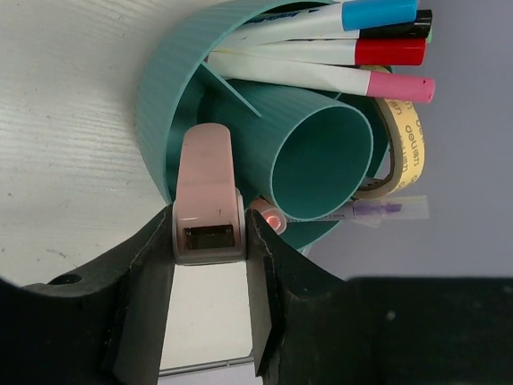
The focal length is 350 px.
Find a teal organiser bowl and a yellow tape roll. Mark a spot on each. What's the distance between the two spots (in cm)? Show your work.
Teal organiser bowl: at (179, 82), depth ≈ 15.2 cm
Yellow tape roll: at (398, 114), depth ≈ 18.0 cm
Gap across the image ≈ 11.0 cm
Depth gap = 18.0 − 15.2 = 2.8 cm
Distance = √(gap across the image² + depth gap²) = √(11.0² + 2.8²) = 11.4 cm
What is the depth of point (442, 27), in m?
0.325
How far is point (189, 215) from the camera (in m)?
0.129
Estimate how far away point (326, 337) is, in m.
0.045
